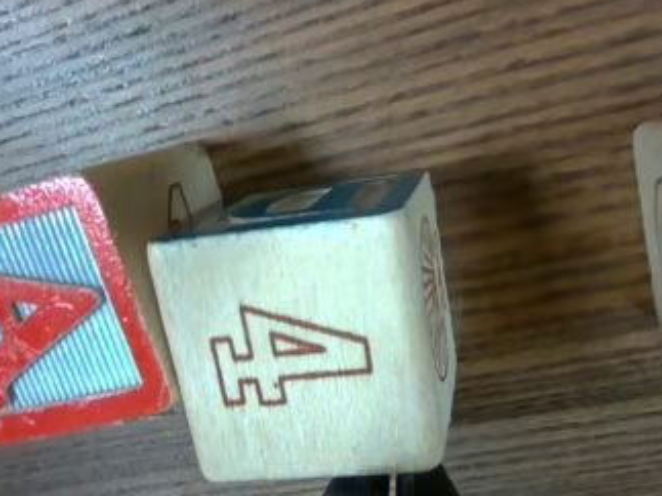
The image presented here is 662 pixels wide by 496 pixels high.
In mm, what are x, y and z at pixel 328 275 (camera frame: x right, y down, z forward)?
(0, 3, 70)

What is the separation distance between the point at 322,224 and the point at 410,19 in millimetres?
38

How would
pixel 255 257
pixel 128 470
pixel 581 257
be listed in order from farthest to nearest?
pixel 128 470 > pixel 581 257 > pixel 255 257

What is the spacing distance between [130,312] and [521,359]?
5.7cm

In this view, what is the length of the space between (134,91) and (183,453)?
0.061 m

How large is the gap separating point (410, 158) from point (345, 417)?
3.9 centimetres

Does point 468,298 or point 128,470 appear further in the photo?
point 128,470

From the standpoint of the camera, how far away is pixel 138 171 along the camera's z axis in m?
0.083

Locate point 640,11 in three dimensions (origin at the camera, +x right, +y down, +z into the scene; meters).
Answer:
(0.040, -0.031, 0.082)

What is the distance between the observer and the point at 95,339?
0.261 ft

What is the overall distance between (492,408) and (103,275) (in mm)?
61

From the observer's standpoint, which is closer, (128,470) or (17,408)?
(17,408)

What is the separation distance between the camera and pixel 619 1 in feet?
0.270

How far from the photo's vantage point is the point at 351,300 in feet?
0.229

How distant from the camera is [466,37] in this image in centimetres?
8.8

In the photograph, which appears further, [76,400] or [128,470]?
[128,470]

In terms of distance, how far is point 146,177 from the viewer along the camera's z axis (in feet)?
0.277

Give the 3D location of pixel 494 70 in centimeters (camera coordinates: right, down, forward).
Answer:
(2.3, -2.4, 8.9)

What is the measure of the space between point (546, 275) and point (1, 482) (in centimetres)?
10.6

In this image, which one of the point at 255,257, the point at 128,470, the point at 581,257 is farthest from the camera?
the point at 128,470

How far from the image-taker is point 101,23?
10.1 centimetres

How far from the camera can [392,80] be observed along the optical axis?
92 millimetres

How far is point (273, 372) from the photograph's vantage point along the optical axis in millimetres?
74
